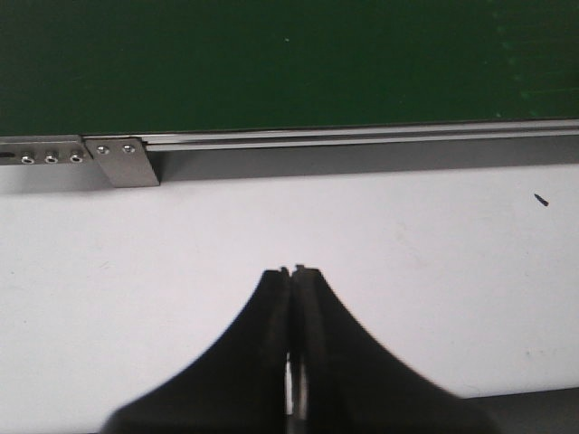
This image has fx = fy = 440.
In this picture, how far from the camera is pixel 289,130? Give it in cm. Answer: 28.8 cm.
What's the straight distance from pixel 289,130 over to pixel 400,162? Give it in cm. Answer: 12.1 cm.
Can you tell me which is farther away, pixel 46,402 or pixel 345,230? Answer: Pixel 345,230.
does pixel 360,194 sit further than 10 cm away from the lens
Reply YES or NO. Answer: YES.
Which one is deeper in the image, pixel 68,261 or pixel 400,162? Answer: Pixel 400,162.
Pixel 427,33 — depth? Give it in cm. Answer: 32.6 cm.
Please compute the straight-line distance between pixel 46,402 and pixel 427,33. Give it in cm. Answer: 35.6 cm.
